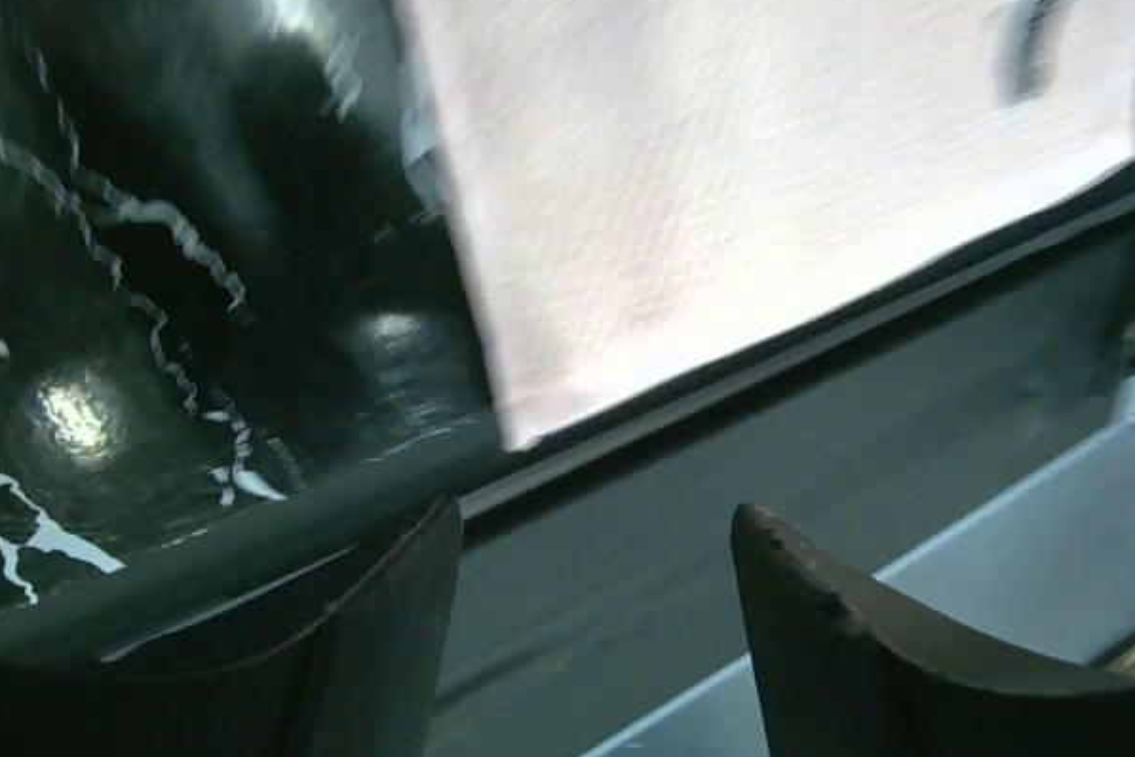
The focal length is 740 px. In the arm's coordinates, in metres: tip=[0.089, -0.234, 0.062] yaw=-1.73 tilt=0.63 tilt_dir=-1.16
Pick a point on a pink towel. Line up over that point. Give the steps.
Pink towel: at (702, 147)
Spot straight below the gripper: (491, 405)
Offset right in the picture: about 0.060 m
Offset up in the picture: about 0.057 m
Picture right, in the arm's axes = (cos(yaw), sin(yaw)) = (cos(-1.73), sin(-1.73)) = (-0.159, -0.987)
Picture up, in the arm's axes = (-sin(yaw), cos(yaw)) = (0.987, -0.159)
Move = offset right * picture right + offset up * picture up = 0.060 * (-0.159, -0.987) + 0.057 * (0.987, -0.159) = (0.047, -0.068) m
Target = tip + move = (0.089, -0.234) + (0.047, -0.068) = (0.136, -0.302) m
Distance to move = sqrt(0.047^2 + (-0.068)^2) = 0.083 m
Lined up before the move (within 0.02 m)? 0.083 >= 0.02, so no
